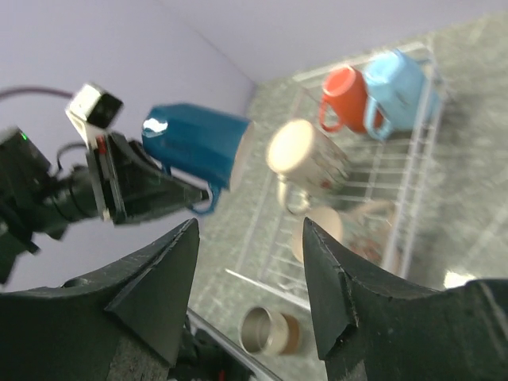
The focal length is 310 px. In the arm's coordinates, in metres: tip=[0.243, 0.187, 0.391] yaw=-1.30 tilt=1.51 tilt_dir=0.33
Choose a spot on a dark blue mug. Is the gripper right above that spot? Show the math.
Dark blue mug: pixel (203, 142)
Where the gripper would land: (481, 333)
Offset right in the picture ~ -0.109 m
Offset up in the picture ~ 0.150 m
Picture right, in the arm's axes = (cos(yaw), sin(yaw)) = (cos(-1.30), sin(-1.30)) = (0.267, -0.964)
Picture up, in the arm's axes = (-sin(yaw), cos(yaw)) = (0.964, 0.267)
Move = offset right * picture right + offset up * picture up = -0.109 * (0.267, -0.964) + 0.150 * (0.964, 0.267) = (0.115, 0.145) m
New position = tip + move = (0.243, 0.187) + (0.115, 0.145) = (0.358, 0.332) m
Distance to move = sqrt(0.115**2 + 0.145**2) = 0.185 m
Lined up (within 0.02 m)? 0.185 >= 0.02, so no
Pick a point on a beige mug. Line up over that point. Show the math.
Beige mug: pixel (304, 156)
Where the gripper would land: (481, 333)
Offset right in the picture ~ -0.118 m
Offset up in the picture ~ 0.250 m
Picture right, in the arm's axes = (cos(yaw), sin(yaw)) = (cos(-1.30), sin(-1.30)) = (0.267, -0.964)
Picture up, in the arm's axes = (-sin(yaw), cos(yaw)) = (0.964, 0.267)
Move = offset right * picture right + offset up * picture up = -0.118 * (0.267, -0.964) + 0.250 * (0.964, 0.267) = (0.209, 0.181) m
New position = tip + move = (0.243, 0.187) + (0.209, 0.181) = (0.452, 0.368) m
Distance to move = sqrt(0.209**2 + 0.181**2) = 0.276 m
Lined up already (within 0.02 m)? 0.276 >= 0.02, so no
